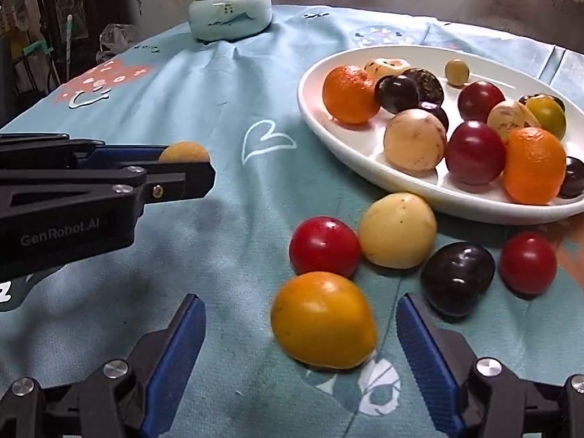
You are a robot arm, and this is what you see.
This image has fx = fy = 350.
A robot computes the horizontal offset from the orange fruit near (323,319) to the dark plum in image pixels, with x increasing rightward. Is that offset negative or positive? positive
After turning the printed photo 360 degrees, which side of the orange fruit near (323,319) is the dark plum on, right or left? right
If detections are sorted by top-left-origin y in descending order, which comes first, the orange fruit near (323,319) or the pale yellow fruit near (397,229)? the orange fruit
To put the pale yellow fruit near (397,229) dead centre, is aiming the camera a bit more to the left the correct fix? no
